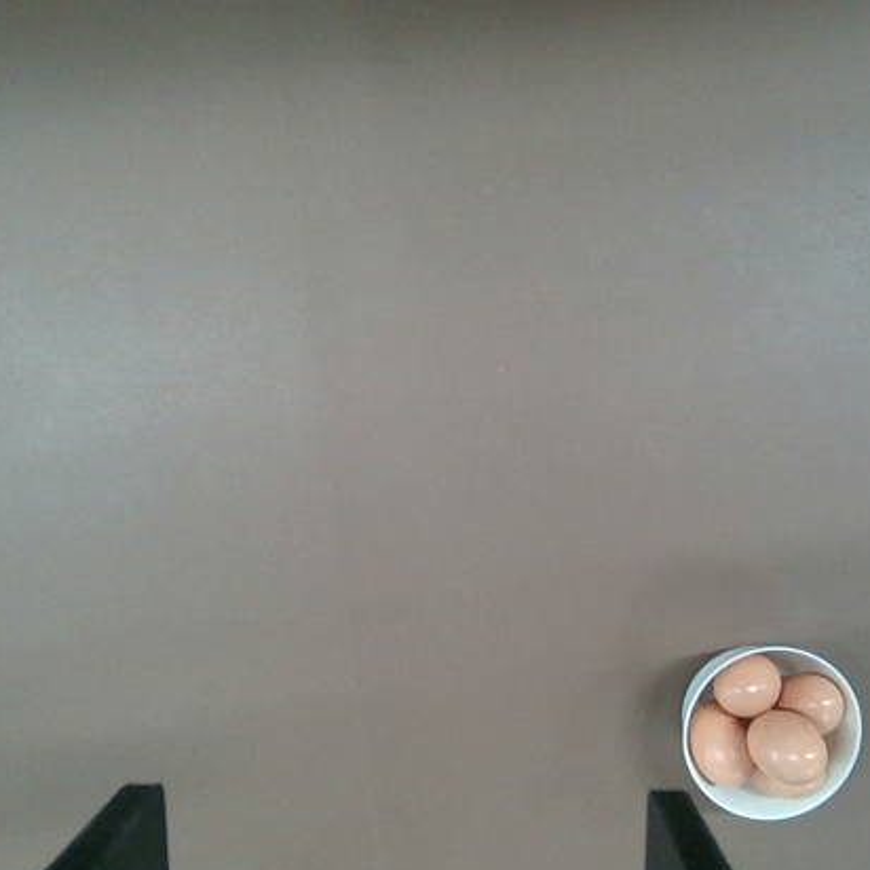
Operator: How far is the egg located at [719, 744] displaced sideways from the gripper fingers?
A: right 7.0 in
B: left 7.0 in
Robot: A
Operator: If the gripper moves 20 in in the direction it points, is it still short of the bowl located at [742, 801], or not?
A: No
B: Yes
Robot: A
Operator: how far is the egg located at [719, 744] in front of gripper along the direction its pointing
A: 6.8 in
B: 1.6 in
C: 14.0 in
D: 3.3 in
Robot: C
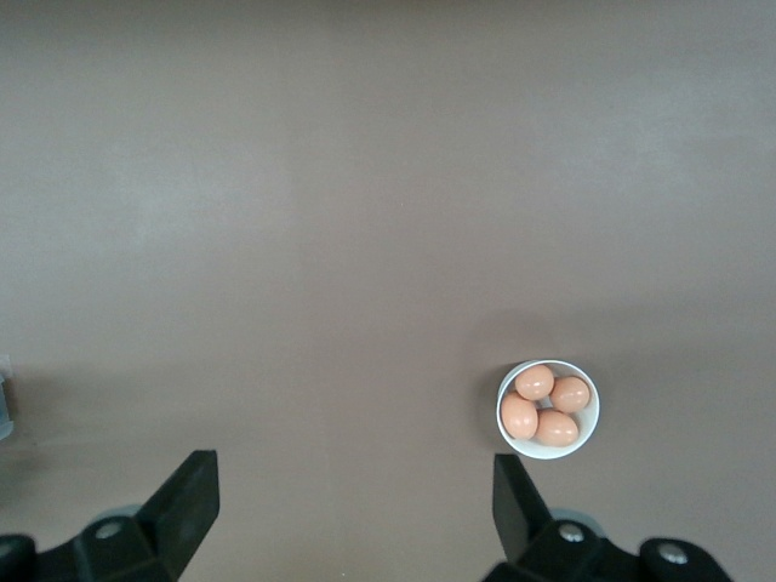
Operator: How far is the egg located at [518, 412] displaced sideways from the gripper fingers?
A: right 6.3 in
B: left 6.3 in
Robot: A
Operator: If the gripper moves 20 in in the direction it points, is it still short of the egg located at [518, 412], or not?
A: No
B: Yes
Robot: A
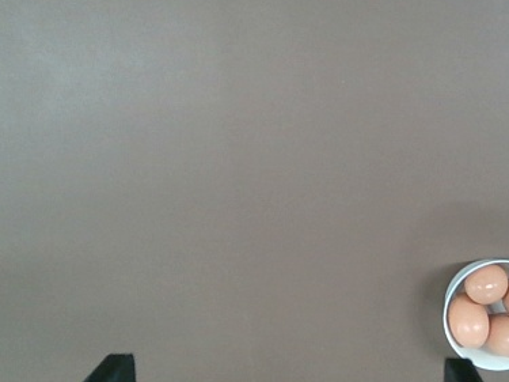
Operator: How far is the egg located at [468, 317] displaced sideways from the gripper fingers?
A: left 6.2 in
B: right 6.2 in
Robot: B
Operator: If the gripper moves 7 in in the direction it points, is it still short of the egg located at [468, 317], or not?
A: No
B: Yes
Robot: B
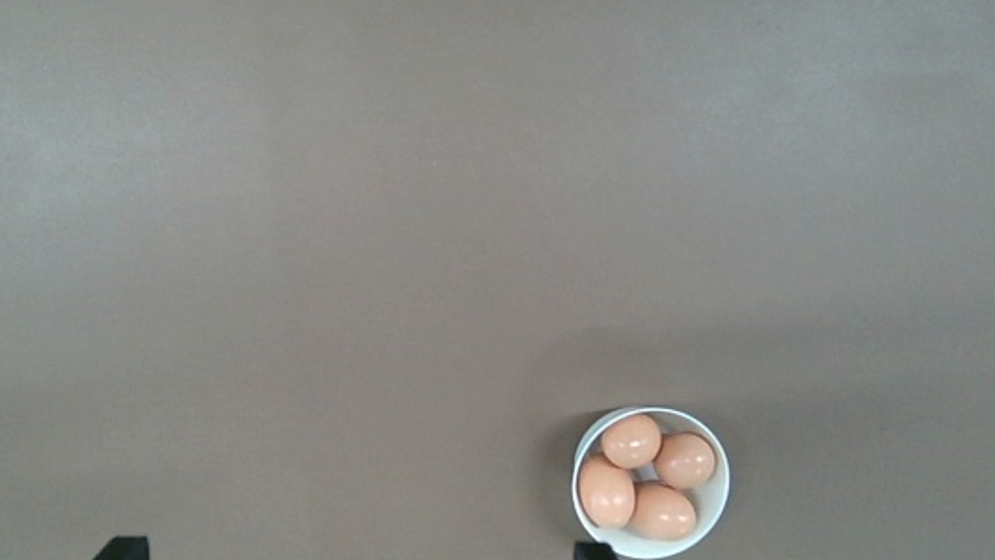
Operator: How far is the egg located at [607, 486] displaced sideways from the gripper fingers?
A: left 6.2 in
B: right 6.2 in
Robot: B
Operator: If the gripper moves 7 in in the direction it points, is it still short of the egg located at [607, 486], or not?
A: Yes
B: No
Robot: A
